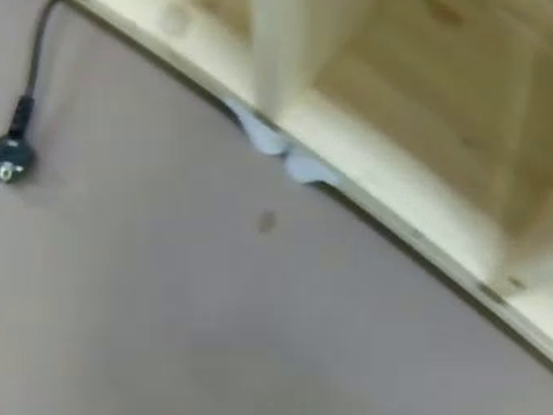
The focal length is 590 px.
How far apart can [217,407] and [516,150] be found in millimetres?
279

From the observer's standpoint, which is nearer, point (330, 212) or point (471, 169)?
point (471, 169)

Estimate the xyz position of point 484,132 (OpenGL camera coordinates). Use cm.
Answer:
(14.3, 5.5, -39.4)

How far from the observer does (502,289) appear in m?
0.353

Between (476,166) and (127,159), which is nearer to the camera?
(476,166)

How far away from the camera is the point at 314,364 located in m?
0.416

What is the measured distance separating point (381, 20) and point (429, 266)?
187 millimetres

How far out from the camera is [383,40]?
1.348 ft

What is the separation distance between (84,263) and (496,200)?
30.0cm

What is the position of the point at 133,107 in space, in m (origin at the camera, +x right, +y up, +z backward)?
(-0.115, 0.082, -0.467)

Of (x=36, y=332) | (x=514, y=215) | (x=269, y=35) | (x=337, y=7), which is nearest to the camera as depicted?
(x=269, y=35)

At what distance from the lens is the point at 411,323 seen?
42.6cm

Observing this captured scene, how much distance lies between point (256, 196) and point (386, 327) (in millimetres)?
138

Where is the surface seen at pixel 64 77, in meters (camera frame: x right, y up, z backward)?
(-0.178, 0.112, -0.473)

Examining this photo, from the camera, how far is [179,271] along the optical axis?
1.419ft

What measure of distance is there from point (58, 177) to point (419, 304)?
29.6cm

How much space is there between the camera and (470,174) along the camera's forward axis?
386 millimetres

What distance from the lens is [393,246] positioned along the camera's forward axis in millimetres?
442

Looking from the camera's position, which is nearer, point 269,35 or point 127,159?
point 269,35

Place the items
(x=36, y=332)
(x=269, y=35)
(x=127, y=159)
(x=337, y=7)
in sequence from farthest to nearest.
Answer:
(x=127, y=159) → (x=36, y=332) → (x=337, y=7) → (x=269, y=35)

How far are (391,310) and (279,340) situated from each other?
86 millimetres

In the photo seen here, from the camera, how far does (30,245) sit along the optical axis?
435 mm

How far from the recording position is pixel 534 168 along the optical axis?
15.25 inches
